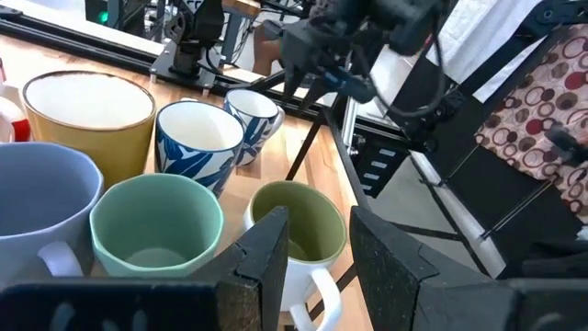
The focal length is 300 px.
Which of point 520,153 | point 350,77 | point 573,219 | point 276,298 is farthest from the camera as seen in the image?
point 520,153

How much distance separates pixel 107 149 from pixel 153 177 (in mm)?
46

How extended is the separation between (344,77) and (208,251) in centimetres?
27.8

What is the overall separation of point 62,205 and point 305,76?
0.33 meters

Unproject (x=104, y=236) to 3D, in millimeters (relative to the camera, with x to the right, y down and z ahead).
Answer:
(-142, 51, 218)

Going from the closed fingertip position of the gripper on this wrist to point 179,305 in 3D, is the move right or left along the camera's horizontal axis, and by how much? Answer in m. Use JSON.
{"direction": "left", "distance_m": 0.024}

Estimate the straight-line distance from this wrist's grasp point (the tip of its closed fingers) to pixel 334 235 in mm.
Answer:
189

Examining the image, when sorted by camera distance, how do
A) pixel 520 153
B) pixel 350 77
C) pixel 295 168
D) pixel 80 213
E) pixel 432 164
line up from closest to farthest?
pixel 80 213 < pixel 350 77 < pixel 295 168 < pixel 520 153 < pixel 432 164

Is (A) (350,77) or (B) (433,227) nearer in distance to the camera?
(A) (350,77)

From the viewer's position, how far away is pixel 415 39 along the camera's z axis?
335mm

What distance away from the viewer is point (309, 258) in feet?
1.09

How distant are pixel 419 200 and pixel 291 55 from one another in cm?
228.9

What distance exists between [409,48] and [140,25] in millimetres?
2558

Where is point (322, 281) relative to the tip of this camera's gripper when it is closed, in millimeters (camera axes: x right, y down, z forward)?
(11, 71, 127)

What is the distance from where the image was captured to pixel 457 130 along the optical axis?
2.54m

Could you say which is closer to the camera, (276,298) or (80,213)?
(276,298)

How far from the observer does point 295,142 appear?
24.84 inches

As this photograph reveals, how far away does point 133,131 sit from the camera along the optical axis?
24.6 cm

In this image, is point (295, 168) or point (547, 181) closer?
point (295, 168)

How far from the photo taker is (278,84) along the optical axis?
2.237ft

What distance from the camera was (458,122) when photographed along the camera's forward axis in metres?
2.52

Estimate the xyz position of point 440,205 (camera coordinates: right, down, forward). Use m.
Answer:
(1.188, 0.307, 2.438)

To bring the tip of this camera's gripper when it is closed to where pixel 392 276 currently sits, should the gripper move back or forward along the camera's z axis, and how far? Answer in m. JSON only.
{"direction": "back", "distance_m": 0.037}

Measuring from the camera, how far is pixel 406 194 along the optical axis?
2.41 meters

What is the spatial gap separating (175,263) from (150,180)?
3.77 inches

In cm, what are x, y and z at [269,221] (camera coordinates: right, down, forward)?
(-0.8, 1.6, 9.0)

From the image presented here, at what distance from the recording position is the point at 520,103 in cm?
201.0
